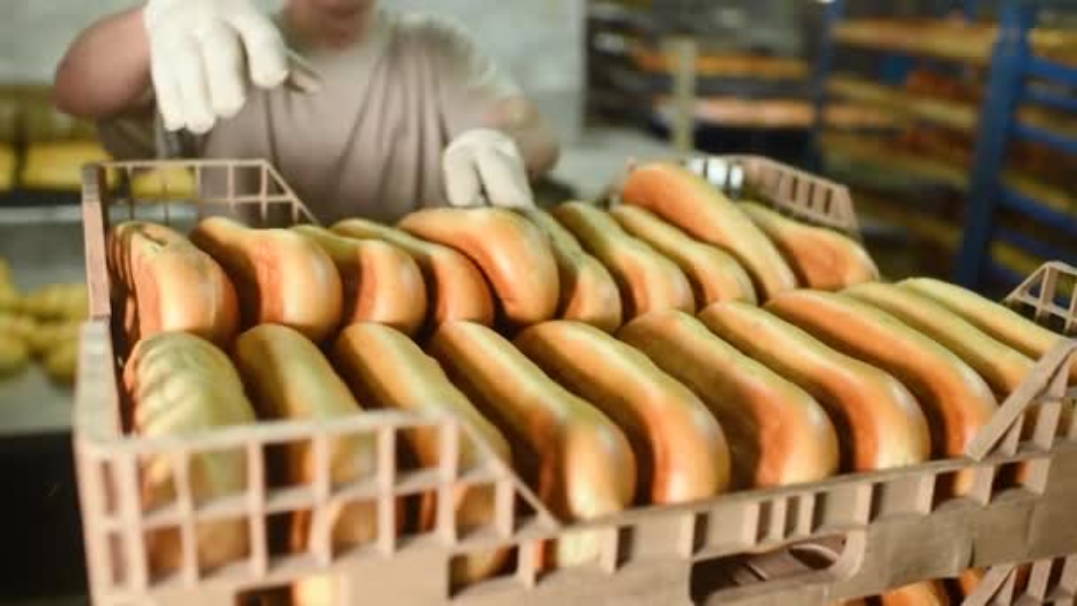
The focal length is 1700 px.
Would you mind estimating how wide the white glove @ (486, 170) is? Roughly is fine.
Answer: 0.1 m
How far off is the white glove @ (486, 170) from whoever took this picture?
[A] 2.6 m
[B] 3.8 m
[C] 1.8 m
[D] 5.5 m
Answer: C
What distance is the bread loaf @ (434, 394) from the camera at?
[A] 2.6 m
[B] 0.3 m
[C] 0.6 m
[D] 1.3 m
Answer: D
